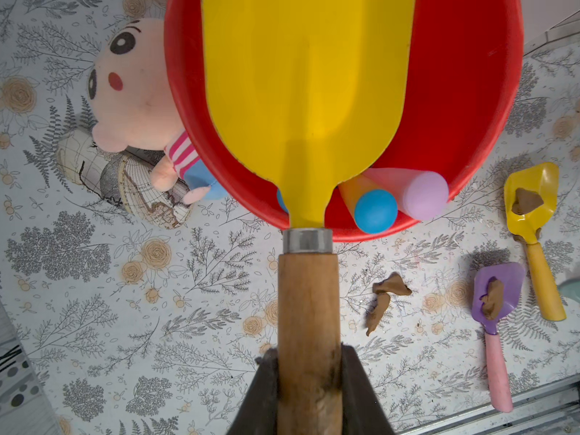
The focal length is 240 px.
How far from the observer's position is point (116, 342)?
14.10 inches

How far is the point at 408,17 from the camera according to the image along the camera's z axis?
82 mm

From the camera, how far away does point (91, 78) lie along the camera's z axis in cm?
23.2

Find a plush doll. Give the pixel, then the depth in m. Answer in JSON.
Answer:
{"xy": [131, 90], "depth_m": 0.221}

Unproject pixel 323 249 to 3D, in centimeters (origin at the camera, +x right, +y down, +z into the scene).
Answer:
(1.2, 1.0, 8.1)

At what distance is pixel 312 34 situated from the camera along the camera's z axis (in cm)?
8.7

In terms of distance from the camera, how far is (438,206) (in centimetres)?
12.8

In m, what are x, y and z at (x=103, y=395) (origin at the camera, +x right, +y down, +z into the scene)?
(-0.265, 0.239, 0.368)

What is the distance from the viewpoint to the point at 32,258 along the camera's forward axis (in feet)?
1.130

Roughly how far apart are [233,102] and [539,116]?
1.418ft

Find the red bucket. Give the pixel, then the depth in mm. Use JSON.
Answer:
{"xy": [462, 94], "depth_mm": 174}

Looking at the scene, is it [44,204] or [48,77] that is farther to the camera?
[44,204]

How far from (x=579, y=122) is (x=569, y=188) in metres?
0.085

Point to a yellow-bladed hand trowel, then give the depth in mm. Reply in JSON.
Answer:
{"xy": [304, 94], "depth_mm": 90}

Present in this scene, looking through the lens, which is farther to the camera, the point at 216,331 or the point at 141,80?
the point at 216,331

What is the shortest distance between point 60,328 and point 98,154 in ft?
0.794

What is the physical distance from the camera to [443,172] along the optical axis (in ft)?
0.535

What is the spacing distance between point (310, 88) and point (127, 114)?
0.688ft

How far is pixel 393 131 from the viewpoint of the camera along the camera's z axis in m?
0.089

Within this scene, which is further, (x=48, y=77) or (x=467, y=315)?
(x=467, y=315)
